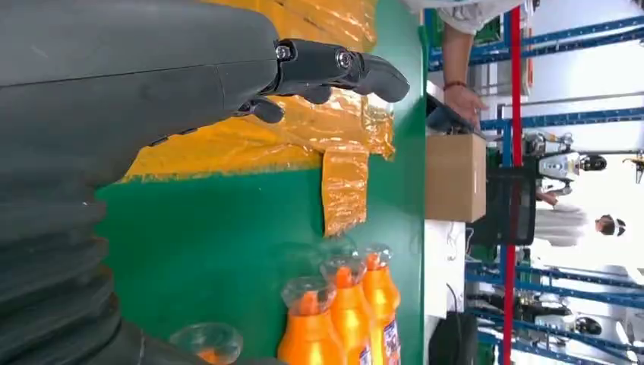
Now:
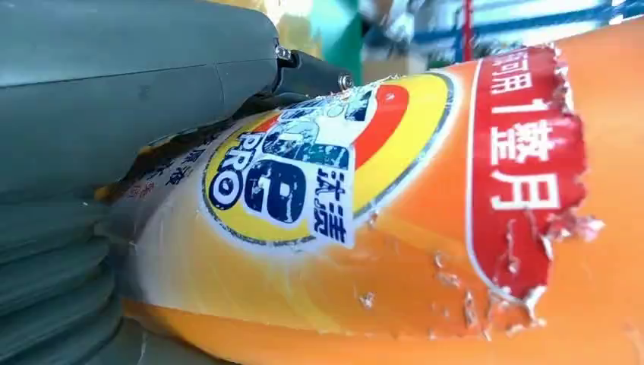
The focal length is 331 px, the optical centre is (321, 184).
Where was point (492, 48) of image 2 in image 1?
[537, 142]
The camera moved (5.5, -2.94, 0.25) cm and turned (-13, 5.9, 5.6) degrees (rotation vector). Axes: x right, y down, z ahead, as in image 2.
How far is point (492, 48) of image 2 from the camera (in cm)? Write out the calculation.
Same point in image 1: (537, 142)
Lens distortion: small
Corrected for the turn = (537, 142) rotated by (13, -5.9, -5.6) degrees = (494, 47)
Shift in x = 494 - 492 = 2 px, too small to triangulate
Depth by eye ≈ 331.1 cm
